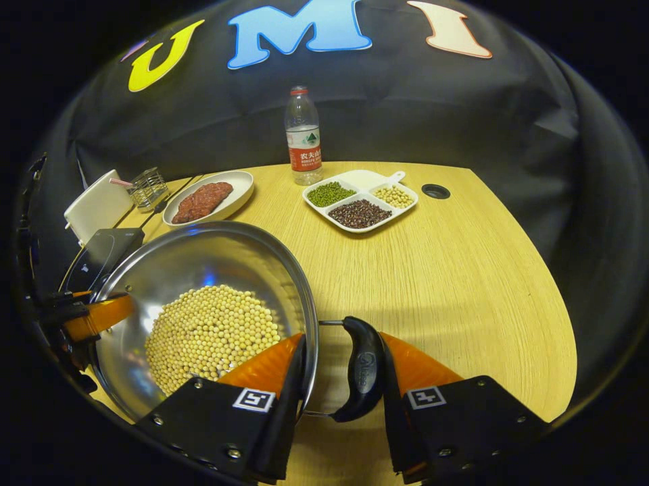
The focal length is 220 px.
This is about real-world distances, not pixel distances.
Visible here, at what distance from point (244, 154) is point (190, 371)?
21.79 inches

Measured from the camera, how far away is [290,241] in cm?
29.8

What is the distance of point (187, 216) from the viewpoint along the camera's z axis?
1.148ft

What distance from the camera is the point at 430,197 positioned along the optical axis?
342 mm

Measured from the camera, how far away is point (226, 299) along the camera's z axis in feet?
0.699

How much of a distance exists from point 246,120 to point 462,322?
611 millimetres

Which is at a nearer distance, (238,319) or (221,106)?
(238,319)

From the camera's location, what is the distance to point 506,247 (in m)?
0.235

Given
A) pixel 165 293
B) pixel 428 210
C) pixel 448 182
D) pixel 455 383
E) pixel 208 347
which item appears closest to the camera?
pixel 455 383

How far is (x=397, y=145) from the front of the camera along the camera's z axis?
0.430 m

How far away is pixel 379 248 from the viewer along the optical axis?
26.7 cm

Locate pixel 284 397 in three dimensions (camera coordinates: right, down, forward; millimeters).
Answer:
(-18, 73, 68)

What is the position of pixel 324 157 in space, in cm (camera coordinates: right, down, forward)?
(-0.3, -23.3, 48.6)

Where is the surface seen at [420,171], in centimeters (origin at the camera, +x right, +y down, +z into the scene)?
(20.7, -18.1, 41.9)

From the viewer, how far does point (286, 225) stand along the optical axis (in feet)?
1.070

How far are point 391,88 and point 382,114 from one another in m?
0.075

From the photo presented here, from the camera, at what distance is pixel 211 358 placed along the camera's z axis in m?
0.159

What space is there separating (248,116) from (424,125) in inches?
16.32

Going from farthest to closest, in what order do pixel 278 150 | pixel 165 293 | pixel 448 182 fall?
1. pixel 278 150
2. pixel 448 182
3. pixel 165 293

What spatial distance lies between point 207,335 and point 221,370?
45 millimetres

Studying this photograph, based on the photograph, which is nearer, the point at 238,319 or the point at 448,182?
the point at 238,319

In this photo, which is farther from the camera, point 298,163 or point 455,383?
point 298,163

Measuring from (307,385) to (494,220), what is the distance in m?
0.373
